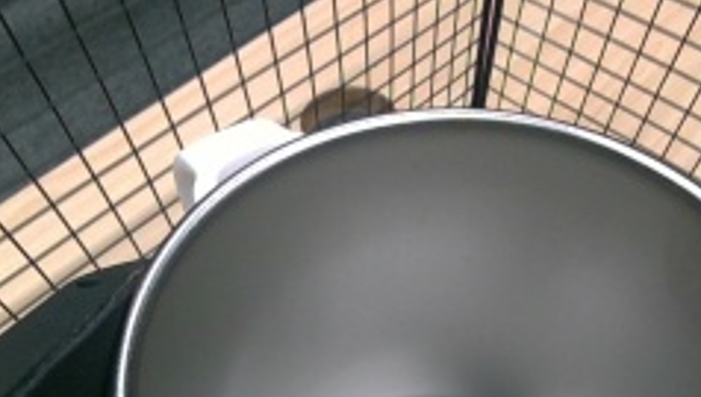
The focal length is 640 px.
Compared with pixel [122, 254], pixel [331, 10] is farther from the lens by 0.11 m.
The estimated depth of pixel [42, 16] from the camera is 1.45 m.
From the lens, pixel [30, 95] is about 1.30 m away.
